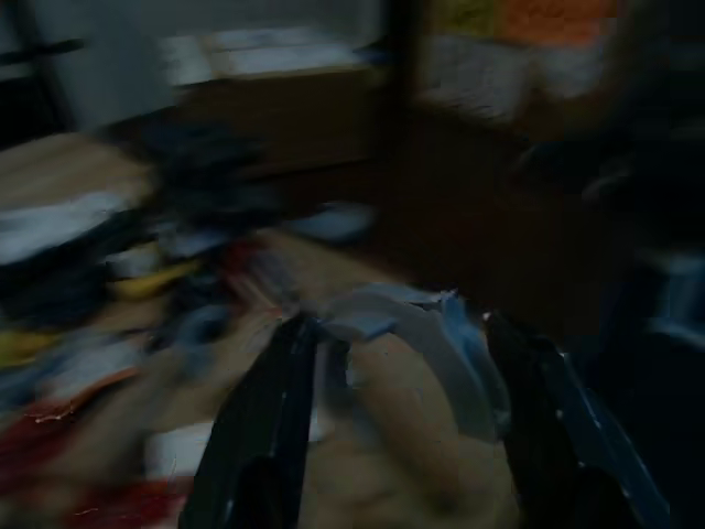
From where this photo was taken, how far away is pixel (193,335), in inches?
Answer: Approx. 10.3 inches.
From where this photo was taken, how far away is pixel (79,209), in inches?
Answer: Approx. 11.9 inches.
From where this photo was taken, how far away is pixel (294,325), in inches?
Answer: Approx. 3.7 inches.
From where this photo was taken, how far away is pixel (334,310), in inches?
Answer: Approx. 4.1 inches.
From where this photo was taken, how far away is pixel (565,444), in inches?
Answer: Approx. 2.7 inches.
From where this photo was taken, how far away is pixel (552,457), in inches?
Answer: Approx. 2.8 inches.
